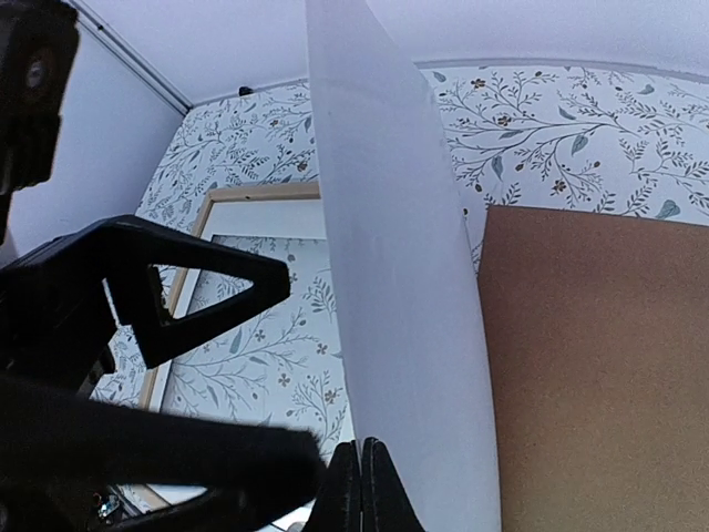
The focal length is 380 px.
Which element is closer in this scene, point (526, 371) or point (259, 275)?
point (259, 275)

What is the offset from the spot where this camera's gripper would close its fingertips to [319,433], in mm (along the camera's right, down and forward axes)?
(-38, 112, 247)

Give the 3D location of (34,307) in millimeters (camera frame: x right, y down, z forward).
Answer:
(-96, 13, 84)

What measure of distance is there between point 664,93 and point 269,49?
0.578 m

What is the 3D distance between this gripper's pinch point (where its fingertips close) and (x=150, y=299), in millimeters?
106

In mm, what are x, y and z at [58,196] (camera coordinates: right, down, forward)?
(-558, -126, 545)

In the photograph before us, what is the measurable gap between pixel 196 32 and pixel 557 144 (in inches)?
23.32

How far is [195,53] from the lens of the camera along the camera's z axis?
583mm

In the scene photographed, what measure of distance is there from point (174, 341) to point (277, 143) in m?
0.440

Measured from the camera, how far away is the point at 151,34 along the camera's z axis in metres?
0.546

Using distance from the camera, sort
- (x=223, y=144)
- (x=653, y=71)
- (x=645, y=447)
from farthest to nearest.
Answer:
(x=223, y=144)
(x=653, y=71)
(x=645, y=447)

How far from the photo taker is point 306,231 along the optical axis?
43.6cm

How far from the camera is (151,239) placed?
0.132 metres

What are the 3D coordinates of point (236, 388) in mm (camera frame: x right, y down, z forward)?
(-137, 141, 400)

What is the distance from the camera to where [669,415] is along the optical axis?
0.714ft

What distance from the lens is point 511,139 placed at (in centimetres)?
37.7

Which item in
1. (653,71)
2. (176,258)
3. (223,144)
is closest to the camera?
(176,258)

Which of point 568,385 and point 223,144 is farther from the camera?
point 223,144

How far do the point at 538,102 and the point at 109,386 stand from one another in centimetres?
73.9

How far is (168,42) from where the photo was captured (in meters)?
0.564

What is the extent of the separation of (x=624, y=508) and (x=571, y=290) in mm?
196

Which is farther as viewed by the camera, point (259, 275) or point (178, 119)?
point (178, 119)

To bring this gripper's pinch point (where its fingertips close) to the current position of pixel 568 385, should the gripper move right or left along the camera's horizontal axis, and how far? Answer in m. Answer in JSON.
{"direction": "right", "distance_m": 0.174}

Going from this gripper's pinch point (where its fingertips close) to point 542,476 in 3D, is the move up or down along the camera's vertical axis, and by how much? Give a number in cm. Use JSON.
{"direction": "down", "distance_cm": 11.9}

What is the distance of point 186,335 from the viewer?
0.493ft

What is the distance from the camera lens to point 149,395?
43.3 centimetres

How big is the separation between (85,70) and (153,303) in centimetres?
71.5
